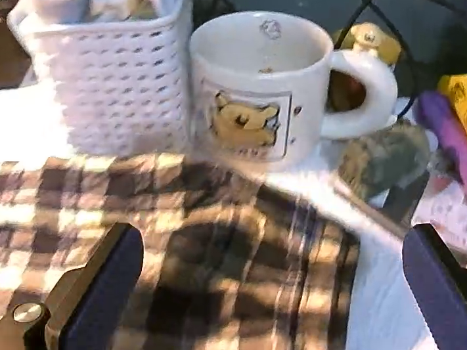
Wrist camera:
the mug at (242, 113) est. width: 13.7 cm
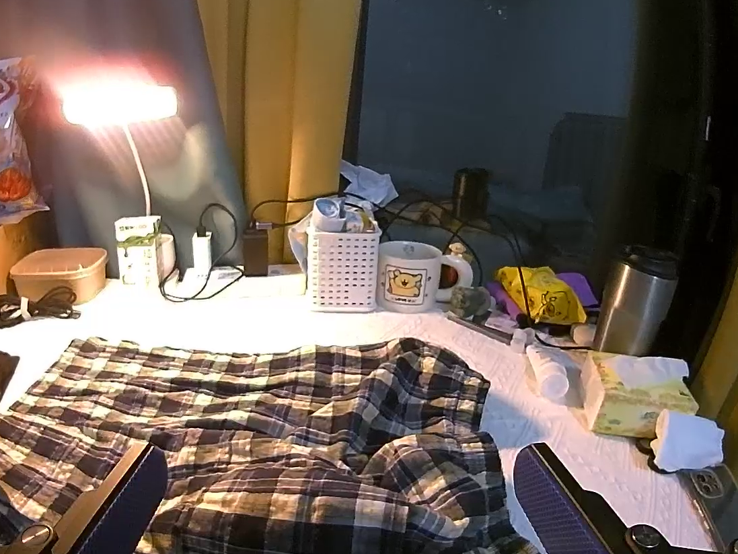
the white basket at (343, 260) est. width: 9.4 cm
